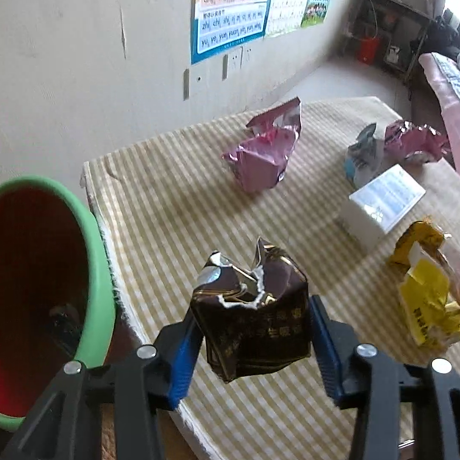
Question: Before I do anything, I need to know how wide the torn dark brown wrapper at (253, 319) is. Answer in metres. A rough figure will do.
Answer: 0.05 m.

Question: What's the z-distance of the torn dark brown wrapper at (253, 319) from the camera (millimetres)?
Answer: 99 mm.

